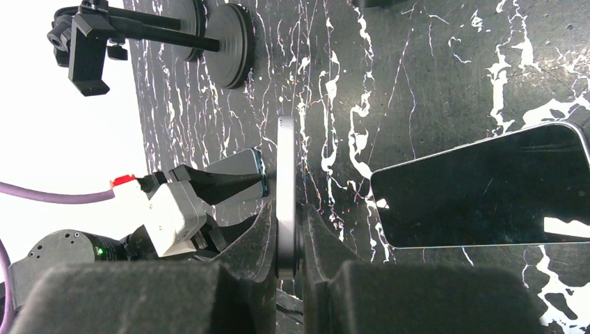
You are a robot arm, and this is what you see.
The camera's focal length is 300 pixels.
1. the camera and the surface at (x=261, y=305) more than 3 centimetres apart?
yes
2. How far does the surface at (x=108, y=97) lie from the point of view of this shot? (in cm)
roughly 80.3 centimetres
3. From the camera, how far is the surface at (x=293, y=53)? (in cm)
roughly 33.4 centimetres
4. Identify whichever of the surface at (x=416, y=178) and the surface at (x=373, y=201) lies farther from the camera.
the surface at (x=373, y=201)
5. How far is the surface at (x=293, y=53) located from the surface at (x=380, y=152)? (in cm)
roughly 15.4 centimetres
